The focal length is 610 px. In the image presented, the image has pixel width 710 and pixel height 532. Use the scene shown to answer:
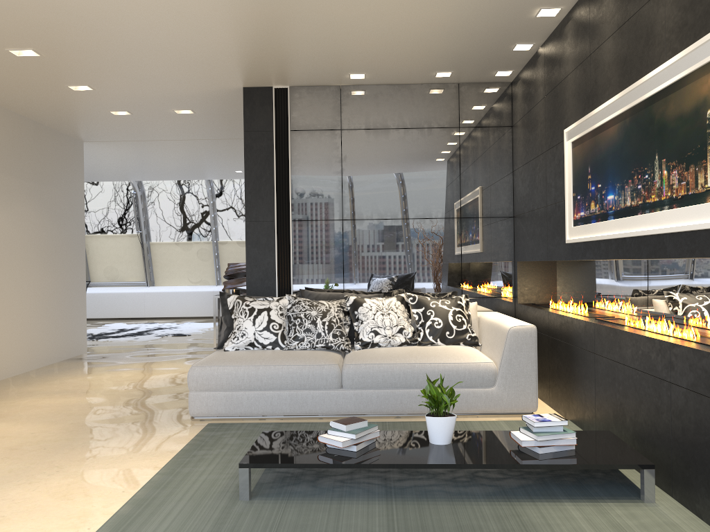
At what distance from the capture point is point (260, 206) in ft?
19.6

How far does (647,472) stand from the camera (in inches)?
114

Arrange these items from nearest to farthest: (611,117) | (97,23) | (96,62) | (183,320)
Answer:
(611,117) < (97,23) < (96,62) < (183,320)

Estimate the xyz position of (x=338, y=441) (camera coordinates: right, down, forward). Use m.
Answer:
(-0.08, 0.90, 3.13)

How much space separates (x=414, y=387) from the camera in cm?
458

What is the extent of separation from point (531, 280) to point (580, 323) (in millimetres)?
1713

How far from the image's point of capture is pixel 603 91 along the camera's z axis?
370cm

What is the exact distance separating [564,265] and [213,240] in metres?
9.49

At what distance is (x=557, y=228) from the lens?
4.61 m

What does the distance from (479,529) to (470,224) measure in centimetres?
370

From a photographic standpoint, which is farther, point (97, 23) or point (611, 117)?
point (97, 23)

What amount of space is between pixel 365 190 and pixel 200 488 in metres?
3.48

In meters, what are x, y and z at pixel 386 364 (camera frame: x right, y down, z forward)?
(0.24, 0.73, 4.60)

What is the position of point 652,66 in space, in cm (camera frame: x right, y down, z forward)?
(149, -100, 308)

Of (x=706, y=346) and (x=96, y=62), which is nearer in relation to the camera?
(x=706, y=346)

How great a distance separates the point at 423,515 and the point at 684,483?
1216 mm

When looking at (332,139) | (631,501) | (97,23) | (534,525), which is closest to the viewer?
(534,525)

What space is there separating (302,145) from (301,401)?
259 cm

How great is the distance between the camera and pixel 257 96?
5978 millimetres

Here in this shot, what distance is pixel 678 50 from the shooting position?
2.83m

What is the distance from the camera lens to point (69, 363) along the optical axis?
7540 mm

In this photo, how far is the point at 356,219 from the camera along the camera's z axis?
5.97 m

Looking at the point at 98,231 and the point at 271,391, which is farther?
the point at 98,231
